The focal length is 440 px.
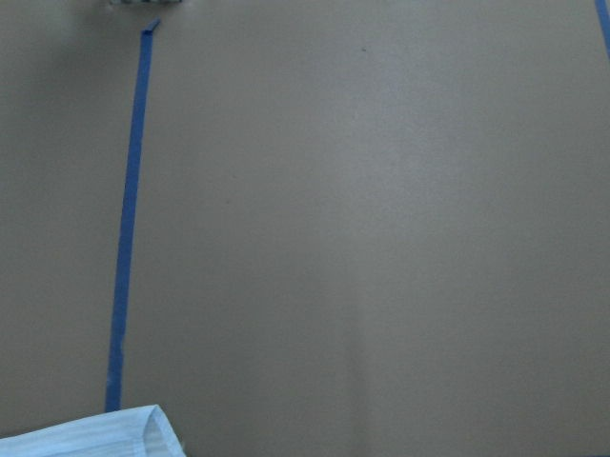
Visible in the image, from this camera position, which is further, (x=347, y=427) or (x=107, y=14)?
(x=107, y=14)

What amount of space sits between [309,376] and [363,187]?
144 millimetres

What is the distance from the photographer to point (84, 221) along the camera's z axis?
0.329 meters

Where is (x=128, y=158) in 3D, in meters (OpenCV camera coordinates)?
(-0.139, -0.054, 0.345)

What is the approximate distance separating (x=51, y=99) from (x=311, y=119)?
0.213 m

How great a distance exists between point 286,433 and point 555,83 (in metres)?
0.346

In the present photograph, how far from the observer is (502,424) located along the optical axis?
286 mm

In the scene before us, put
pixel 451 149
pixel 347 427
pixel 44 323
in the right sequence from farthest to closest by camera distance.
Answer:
1. pixel 451 149
2. pixel 44 323
3. pixel 347 427

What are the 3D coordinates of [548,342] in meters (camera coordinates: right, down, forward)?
(0.167, 0.079, 0.303)

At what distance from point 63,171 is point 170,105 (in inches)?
3.83

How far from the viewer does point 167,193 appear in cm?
33.6

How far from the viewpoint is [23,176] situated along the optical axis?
33.9cm

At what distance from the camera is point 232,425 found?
285 millimetres

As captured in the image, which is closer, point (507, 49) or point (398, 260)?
point (398, 260)

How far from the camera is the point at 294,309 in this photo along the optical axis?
0.310 metres

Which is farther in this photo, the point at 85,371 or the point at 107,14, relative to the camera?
the point at 107,14

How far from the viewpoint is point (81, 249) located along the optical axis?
0.322 m

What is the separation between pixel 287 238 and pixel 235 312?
65 mm

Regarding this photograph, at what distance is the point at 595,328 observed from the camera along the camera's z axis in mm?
306

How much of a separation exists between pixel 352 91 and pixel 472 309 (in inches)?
7.67

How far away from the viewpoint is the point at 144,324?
0.307 meters

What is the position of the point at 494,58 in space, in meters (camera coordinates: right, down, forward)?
(0.160, -0.144, 0.374)

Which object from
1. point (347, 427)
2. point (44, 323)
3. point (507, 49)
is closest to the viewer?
point (347, 427)
